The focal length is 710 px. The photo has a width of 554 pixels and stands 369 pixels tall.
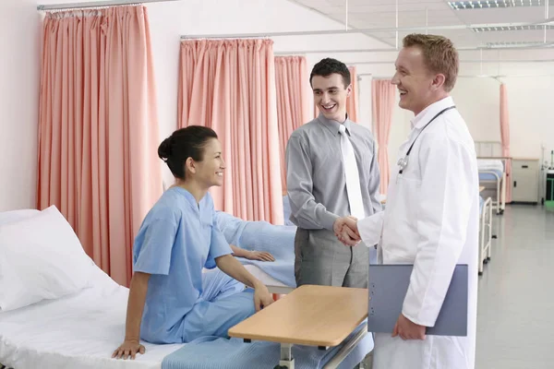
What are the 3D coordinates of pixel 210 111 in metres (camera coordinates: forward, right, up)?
(5.91, -0.56, 0.61)

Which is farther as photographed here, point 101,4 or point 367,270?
point 101,4

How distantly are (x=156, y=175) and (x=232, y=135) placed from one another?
1.57m

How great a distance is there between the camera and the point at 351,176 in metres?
3.35

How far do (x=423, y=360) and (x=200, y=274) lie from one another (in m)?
1.07

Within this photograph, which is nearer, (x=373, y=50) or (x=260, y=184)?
(x=260, y=184)

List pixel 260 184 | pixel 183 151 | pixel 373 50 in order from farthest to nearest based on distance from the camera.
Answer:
1. pixel 373 50
2. pixel 260 184
3. pixel 183 151

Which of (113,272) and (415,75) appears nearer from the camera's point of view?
(415,75)

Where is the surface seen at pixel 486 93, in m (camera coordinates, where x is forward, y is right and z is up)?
(14.85, 4.39, 1.91)

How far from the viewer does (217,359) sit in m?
2.53

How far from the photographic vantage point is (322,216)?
3105 millimetres

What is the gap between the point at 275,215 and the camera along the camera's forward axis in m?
5.83

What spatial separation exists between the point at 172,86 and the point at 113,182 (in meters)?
2.02

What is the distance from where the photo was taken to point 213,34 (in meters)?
6.23

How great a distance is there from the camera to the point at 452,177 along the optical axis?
2.19 meters

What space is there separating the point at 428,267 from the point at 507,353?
2.80 meters

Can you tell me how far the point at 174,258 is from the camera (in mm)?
2840

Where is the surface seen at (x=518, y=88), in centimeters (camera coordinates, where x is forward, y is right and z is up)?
(1456, 497, 199)

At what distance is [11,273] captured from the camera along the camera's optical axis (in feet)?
10.8

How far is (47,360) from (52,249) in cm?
78

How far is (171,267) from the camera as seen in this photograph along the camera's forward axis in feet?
9.34

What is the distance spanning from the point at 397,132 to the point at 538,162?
2.92 m

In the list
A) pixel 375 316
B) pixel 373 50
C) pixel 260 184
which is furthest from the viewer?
pixel 373 50
